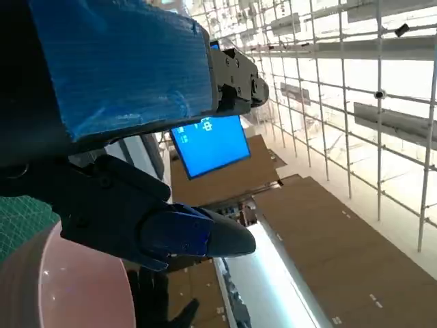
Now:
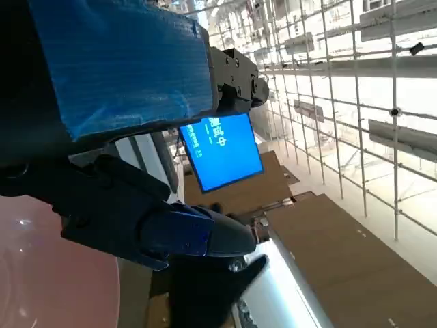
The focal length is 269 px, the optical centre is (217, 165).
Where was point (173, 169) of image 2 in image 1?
[159, 156]
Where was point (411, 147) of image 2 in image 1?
[394, 129]
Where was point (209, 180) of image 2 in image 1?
[196, 166]
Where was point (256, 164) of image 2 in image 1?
[243, 148]
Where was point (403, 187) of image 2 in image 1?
[386, 168]
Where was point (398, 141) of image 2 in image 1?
[382, 124]
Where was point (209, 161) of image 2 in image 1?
[195, 146]
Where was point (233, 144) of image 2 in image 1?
[220, 129]
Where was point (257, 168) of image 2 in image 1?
[244, 152]
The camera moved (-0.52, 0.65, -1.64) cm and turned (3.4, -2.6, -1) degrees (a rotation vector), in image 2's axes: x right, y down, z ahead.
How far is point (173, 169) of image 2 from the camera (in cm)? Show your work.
In image 1: (159, 156)
Lens distortion: small
Corrected for the turn = (159, 156) rotated by (-3.4, 2.6, 1) degrees = (172, 171)
Parallax in y = 171 - 169 = 2 px, too small to triangulate
Depth ≈ 133.2 cm
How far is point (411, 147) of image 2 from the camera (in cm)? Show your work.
In image 1: (394, 129)
Lens distortion: small
Corrected for the turn = (394, 129) rotated by (-3.4, 2.6, 1) degrees = (411, 148)
Parallax in y = 148 - 147 = 1 px, too small to triangulate
Depth ≈ 309.2 cm
